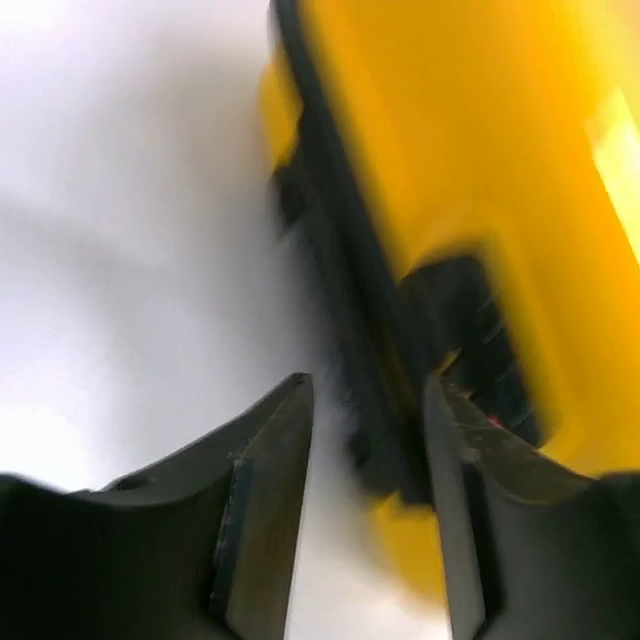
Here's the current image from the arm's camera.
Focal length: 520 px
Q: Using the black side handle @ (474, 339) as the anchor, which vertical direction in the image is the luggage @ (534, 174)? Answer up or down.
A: up
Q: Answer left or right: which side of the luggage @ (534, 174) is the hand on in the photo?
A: left
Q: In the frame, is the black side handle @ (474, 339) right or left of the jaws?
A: right
